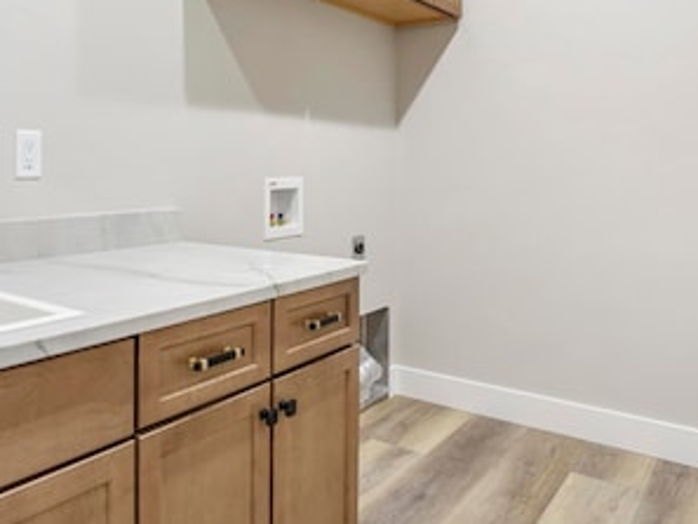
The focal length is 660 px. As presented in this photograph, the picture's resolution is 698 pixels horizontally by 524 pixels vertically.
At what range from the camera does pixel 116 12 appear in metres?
1.60

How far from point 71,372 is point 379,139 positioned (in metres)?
2.23

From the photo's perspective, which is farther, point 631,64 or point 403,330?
point 403,330

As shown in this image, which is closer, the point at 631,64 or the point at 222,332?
the point at 222,332

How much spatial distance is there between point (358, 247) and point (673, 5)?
142 cm

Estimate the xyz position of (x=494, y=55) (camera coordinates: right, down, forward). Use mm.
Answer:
(578, -871, 2853)

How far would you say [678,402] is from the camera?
2753 millimetres

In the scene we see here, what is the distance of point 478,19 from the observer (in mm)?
2862

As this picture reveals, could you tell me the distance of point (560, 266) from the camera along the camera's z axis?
287 centimetres

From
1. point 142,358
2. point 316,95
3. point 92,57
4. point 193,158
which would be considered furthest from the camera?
point 316,95

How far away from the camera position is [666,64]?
8.51 ft

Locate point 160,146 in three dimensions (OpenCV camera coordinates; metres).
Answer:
(-0.54, -0.33, 1.80)

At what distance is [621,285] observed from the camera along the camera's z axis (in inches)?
109

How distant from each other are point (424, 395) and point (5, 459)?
250 centimetres

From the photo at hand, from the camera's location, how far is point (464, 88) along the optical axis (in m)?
2.93

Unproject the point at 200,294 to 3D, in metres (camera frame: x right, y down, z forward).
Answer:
(-0.27, 0.06, 1.17)

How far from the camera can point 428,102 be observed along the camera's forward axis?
118 inches

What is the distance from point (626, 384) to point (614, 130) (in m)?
0.95

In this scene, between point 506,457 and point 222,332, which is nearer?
point 222,332

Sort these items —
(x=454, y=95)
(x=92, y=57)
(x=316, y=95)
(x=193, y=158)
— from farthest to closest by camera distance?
(x=454, y=95) → (x=316, y=95) → (x=193, y=158) → (x=92, y=57)

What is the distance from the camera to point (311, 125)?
2472mm

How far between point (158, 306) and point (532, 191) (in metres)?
2.12

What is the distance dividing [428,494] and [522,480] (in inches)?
14.2
